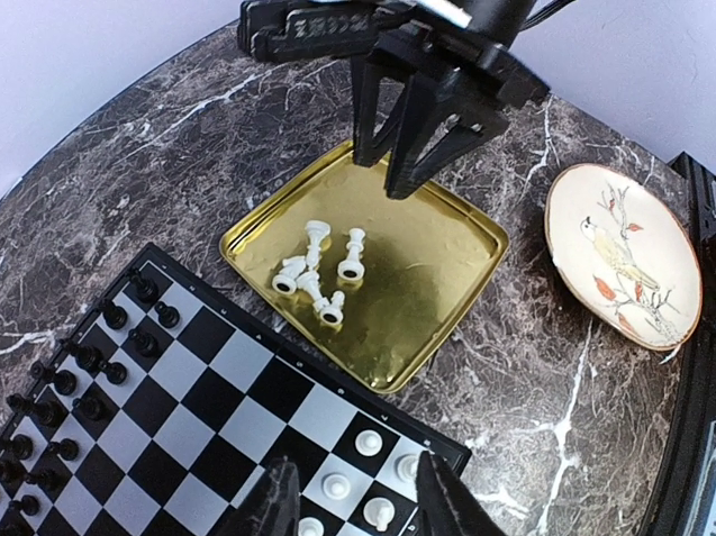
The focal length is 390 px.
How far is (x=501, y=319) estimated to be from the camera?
0.283m

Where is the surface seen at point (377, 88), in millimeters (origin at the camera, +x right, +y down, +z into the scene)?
(11, -100, 200)

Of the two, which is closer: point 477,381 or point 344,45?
point 344,45

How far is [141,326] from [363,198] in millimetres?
206

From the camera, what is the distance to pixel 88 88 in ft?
1.236

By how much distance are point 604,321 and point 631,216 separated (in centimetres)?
13.4

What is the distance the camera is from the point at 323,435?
219mm

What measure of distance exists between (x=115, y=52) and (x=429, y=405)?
0.544 meters

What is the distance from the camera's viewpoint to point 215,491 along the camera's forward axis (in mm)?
195

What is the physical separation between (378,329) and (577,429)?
0.173m

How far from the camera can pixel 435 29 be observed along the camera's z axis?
15.3 centimetres

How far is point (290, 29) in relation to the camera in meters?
0.119

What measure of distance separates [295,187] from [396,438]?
0.713 ft

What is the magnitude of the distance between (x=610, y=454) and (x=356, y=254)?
0.257 metres

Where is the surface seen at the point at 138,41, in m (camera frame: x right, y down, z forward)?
(-0.298, -0.311, 0.405)

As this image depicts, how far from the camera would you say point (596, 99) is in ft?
1.565

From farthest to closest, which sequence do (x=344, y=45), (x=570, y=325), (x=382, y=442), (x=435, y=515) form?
(x=570, y=325), (x=382, y=442), (x=344, y=45), (x=435, y=515)

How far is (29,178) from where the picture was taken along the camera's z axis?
325mm

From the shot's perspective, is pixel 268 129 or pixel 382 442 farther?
pixel 268 129

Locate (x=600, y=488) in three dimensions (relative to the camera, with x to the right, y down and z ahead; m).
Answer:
(0.184, 0.165, 0.218)

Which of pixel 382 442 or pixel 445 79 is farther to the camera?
pixel 382 442

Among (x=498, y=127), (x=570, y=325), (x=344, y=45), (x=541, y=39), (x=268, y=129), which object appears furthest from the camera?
(x=541, y=39)

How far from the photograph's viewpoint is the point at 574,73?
1.535ft
